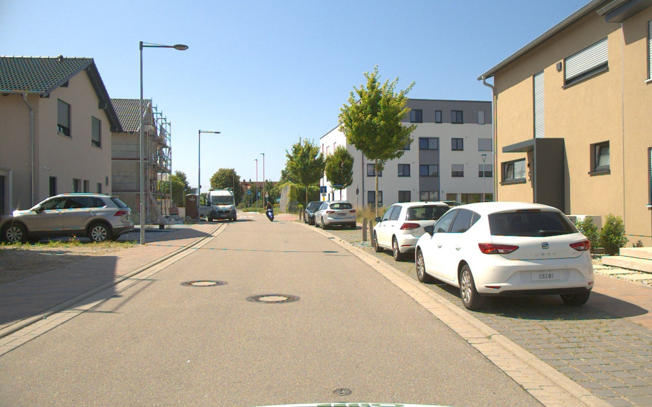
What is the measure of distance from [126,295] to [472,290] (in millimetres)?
5437

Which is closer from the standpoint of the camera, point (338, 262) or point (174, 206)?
point (338, 262)

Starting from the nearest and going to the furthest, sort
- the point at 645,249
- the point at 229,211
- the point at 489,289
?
the point at 489,289 < the point at 645,249 < the point at 229,211

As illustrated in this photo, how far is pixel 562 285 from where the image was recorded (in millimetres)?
7176

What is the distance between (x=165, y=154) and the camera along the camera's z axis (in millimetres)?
45365

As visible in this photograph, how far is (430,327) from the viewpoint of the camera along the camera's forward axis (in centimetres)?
682

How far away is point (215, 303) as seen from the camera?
322 inches

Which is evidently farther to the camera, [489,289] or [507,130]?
[507,130]

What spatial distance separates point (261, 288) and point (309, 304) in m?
1.61

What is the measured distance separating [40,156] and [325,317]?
1779 centimetres

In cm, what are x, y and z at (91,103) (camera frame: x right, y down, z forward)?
(-1175, -453, 2687)

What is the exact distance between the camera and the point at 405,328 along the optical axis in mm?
6694

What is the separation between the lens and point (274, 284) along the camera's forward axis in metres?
10.0

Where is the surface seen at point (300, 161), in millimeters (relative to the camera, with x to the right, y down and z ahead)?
(-2361, -2780, 41877)

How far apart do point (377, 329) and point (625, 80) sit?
434 inches

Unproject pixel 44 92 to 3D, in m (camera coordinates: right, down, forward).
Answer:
(-10.50, -3.78, 20.09)

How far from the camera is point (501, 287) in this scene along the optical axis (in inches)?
284

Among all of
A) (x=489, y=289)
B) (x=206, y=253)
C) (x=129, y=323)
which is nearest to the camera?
(x=129, y=323)

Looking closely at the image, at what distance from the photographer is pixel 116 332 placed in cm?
635

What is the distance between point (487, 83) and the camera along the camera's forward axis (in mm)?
22265

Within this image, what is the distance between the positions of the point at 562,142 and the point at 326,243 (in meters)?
8.88

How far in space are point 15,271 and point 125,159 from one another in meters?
26.2
